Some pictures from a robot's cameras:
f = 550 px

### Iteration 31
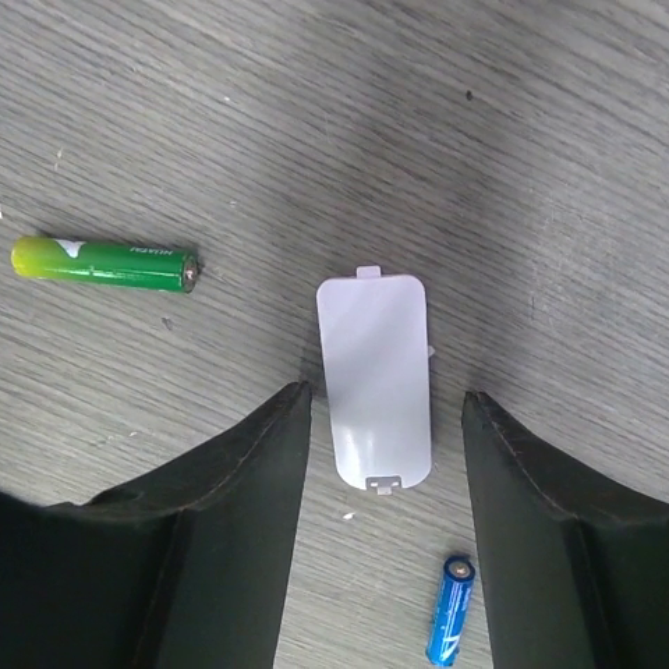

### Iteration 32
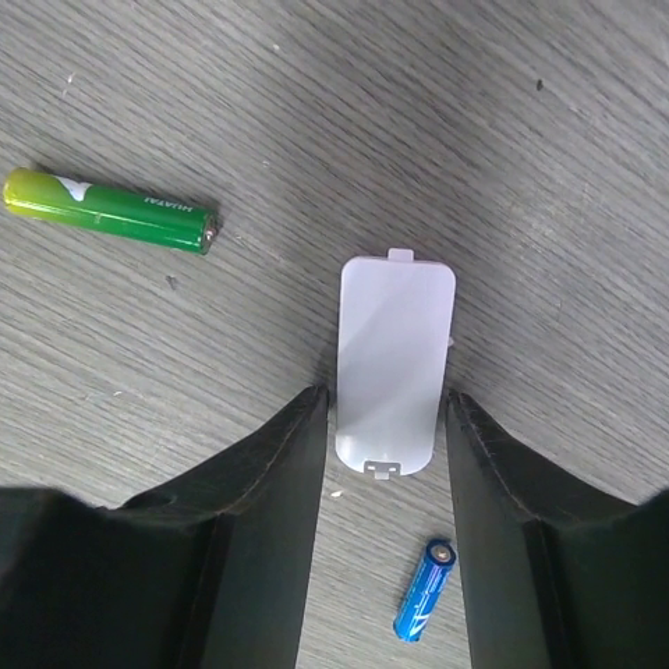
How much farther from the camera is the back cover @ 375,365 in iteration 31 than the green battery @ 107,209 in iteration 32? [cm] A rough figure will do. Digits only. 3
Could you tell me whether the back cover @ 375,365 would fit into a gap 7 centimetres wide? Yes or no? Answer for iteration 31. Yes.
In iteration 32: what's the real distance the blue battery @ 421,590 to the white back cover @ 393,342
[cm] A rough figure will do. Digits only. 9
